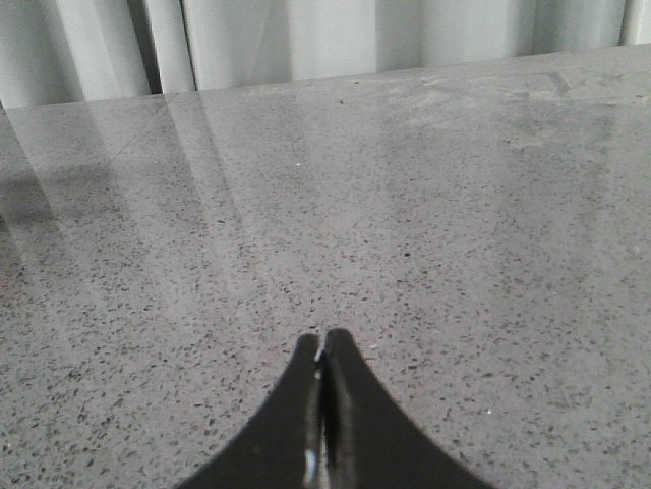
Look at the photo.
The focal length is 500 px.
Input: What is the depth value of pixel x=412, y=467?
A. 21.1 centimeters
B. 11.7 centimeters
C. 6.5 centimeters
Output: C
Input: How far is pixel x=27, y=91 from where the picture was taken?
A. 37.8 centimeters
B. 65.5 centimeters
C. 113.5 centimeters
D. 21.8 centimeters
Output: B
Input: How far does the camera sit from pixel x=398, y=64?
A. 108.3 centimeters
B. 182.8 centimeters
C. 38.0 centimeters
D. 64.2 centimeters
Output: D
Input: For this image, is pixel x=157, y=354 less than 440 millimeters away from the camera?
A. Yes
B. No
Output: A
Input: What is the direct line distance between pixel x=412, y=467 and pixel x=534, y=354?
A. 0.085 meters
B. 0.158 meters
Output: B
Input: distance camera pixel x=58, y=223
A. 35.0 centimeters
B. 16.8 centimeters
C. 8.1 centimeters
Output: A
